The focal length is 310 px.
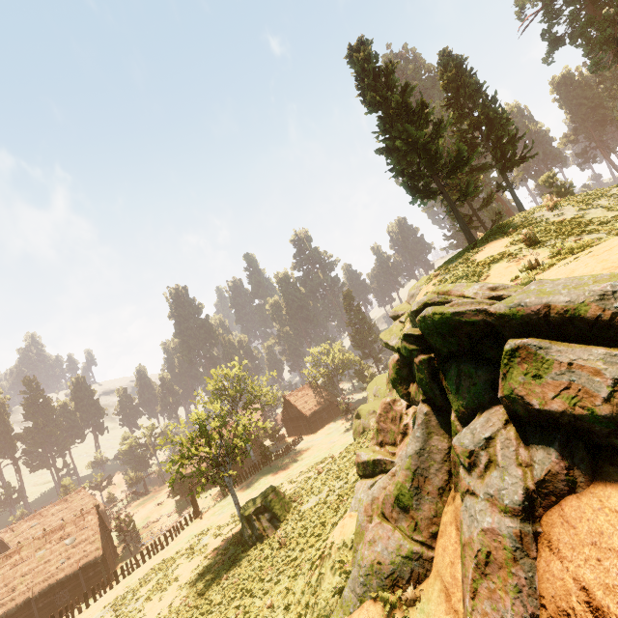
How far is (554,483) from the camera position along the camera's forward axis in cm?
432

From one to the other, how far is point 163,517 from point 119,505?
79.5 feet

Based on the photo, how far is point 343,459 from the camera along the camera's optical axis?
23641mm

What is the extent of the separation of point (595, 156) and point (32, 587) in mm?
110513

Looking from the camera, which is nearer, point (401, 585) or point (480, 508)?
point (480, 508)

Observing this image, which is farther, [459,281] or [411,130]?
[411,130]

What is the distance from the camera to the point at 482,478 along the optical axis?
519 centimetres

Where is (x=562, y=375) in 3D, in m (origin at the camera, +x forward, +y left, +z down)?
(4.27, -3.51, 0.91)

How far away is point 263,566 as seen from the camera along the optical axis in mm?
16953

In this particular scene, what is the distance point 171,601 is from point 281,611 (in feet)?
50.0

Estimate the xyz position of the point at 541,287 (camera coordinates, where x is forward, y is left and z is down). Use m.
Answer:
(5.34, -4.01, -0.38)

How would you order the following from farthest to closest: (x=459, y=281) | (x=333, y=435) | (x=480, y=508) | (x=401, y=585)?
(x=333, y=435)
(x=459, y=281)
(x=401, y=585)
(x=480, y=508)

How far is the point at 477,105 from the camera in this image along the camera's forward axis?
27016 mm

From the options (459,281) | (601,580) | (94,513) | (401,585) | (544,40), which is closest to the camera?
(601,580)

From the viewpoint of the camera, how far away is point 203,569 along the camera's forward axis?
74.7 ft

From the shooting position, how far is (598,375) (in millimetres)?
3977

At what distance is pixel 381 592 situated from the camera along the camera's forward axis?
6.68 m

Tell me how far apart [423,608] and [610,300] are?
21.9ft

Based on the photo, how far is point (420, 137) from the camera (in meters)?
19.3

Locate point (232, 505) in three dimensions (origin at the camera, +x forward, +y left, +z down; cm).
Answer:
(3497, 869, 2224)

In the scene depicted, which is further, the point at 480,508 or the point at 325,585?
the point at 325,585

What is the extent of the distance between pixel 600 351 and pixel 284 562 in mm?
17288

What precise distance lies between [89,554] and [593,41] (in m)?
75.9
